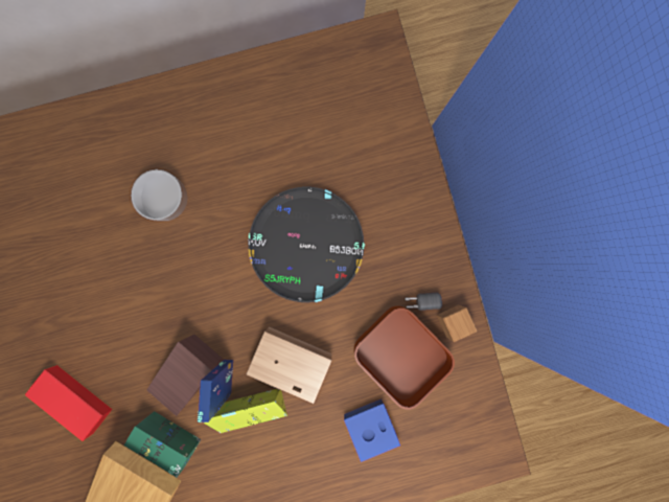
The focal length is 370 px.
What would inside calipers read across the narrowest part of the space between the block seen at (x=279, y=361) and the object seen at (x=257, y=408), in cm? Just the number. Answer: 1.3
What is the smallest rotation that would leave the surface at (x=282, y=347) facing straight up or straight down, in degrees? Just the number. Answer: 1
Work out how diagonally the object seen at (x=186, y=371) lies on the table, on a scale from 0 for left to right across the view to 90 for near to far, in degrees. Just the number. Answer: 50
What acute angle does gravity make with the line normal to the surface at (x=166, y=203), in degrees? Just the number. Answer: 0
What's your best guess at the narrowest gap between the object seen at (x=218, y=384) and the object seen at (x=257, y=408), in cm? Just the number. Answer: 1.0
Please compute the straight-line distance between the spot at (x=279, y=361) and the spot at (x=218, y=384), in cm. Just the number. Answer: 9.0
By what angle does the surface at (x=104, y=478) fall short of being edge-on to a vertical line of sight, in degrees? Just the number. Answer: 66
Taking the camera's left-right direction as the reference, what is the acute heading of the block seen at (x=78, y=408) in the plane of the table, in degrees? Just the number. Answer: 38
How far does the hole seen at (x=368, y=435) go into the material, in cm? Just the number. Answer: 0.7
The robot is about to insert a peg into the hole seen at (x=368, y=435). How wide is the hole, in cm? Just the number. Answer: 1.9
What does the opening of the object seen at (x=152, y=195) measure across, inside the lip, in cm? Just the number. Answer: 7.4
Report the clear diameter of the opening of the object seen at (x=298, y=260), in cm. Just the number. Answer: 17.9
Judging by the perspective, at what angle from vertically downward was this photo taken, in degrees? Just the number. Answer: 2
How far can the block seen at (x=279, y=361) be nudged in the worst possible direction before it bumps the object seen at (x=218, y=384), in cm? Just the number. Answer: 3.1
